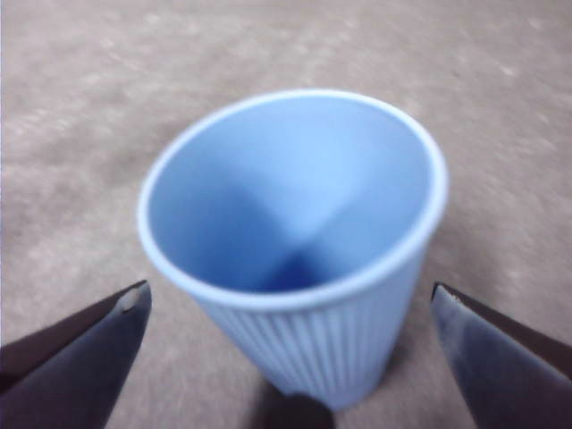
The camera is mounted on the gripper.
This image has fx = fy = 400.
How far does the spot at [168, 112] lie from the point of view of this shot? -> Roughly 346 millimeters
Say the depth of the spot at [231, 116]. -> Roughly 127 millimeters
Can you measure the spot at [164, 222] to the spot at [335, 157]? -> Roughly 61 millimeters
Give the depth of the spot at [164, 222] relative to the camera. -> Roughly 112 millimeters
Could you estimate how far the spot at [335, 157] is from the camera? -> Roughly 138 millimeters
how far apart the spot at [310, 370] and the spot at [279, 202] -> Roughly 62 millimeters
